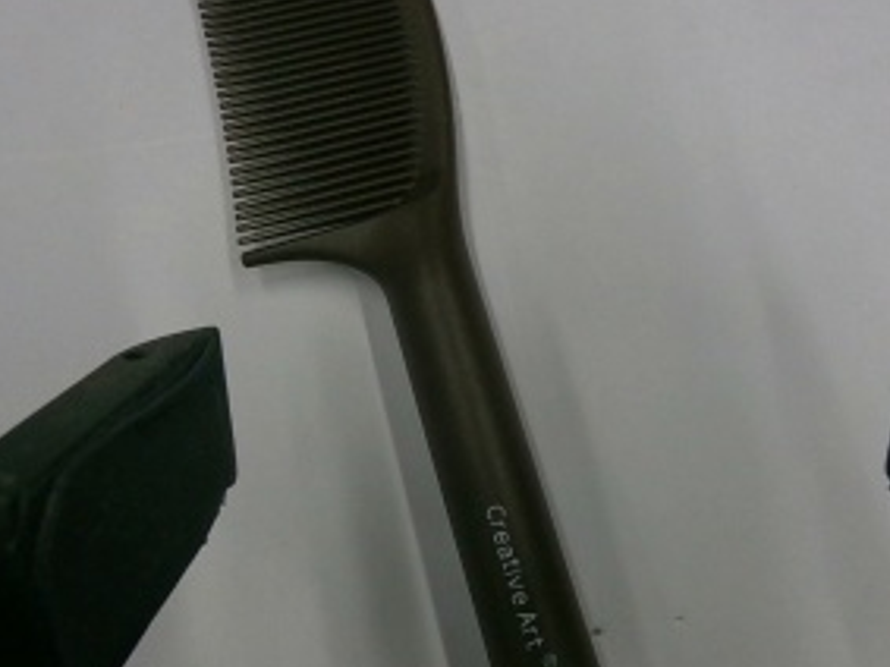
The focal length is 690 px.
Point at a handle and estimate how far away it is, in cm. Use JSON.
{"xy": [529, 615], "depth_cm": 12.0}
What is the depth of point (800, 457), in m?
0.154
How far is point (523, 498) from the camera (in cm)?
12.7
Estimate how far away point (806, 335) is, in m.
0.161
